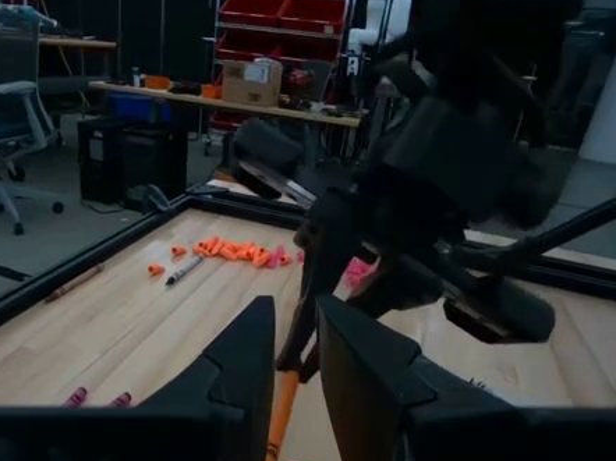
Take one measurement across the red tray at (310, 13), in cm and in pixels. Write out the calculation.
Actual size: about 48.2 cm
Edges: (282, 10), (343, 17)
Size in pixels = sqrt((343 - 282)^2 + (17 - 10)^2) = 61 px
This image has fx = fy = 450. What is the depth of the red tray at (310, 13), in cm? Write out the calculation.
Distance from the camera = focal length * actual size / size in pixels = 450 * 48.2 / 61 = 355.6 cm
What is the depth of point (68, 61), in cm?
390.6
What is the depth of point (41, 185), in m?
3.31
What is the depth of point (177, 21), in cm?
443.5
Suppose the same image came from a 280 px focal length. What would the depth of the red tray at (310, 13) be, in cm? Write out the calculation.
Distance from the camera = focal length * actual size / size in pixels = 280 * 48.2 / 61 = 221.2 cm
